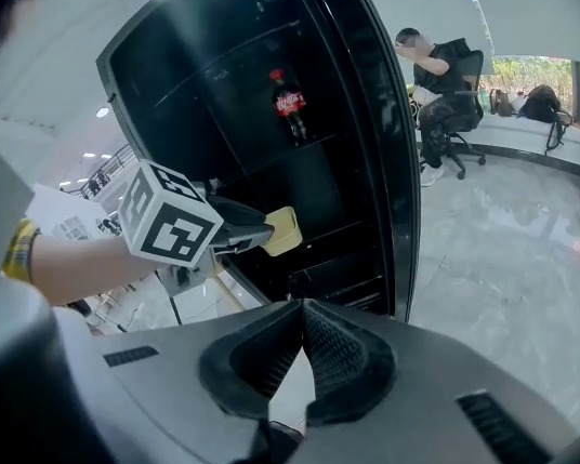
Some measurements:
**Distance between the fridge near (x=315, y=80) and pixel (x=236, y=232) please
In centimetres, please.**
27.6

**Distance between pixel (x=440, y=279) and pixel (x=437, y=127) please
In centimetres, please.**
102.1

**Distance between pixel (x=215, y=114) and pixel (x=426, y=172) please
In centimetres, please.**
142.7

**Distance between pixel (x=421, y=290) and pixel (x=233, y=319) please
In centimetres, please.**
77.3

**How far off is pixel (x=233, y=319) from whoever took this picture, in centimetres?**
8.1

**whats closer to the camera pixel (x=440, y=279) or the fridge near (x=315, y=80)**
fridge near (x=315, y=80)

